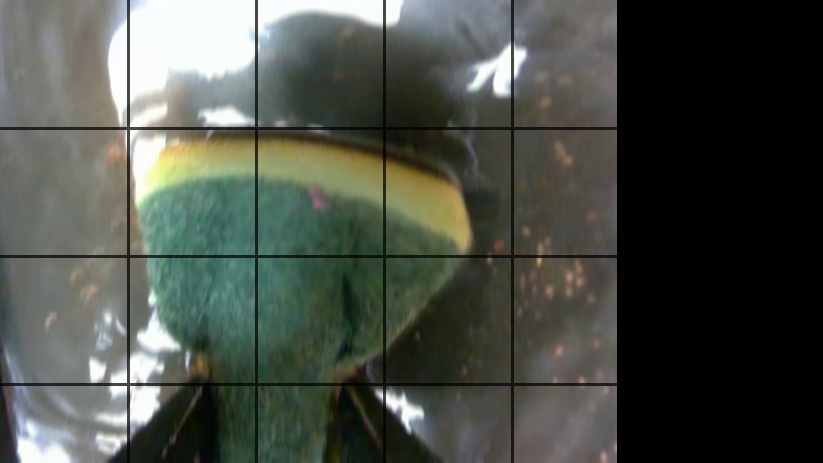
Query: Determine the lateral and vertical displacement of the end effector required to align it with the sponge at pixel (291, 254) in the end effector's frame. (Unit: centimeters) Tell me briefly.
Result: Shift it 0.4 centimetres to the right and 3.4 centimetres up.
